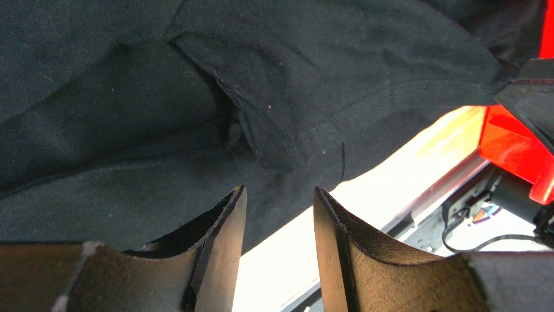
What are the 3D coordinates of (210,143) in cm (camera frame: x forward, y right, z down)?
(14.2, -3.5, -0.8)

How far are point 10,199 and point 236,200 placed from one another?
9.2cm

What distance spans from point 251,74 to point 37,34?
7.5 cm

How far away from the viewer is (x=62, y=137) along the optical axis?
4.48 inches

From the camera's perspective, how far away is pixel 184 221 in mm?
164

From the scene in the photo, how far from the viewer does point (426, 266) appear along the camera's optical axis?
0.131ft

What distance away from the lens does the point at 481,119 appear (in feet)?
0.963

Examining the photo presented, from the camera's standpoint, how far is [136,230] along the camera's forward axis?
15.1 centimetres

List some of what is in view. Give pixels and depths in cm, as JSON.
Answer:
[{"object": "black cloth", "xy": [273, 111], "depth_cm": 14.1}]

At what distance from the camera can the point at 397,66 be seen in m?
0.170

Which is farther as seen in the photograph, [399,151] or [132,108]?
[399,151]

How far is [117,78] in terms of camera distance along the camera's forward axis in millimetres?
114

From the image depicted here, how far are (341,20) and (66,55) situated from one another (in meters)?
0.118

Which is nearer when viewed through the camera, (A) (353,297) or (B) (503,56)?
(A) (353,297)

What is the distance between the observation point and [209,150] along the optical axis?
14.2cm

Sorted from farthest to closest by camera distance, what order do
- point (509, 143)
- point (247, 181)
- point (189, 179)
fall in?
point (509, 143), point (247, 181), point (189, 179)

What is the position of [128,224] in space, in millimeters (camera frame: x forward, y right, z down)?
(147, -80, 35)

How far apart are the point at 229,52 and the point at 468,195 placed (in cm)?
35.8
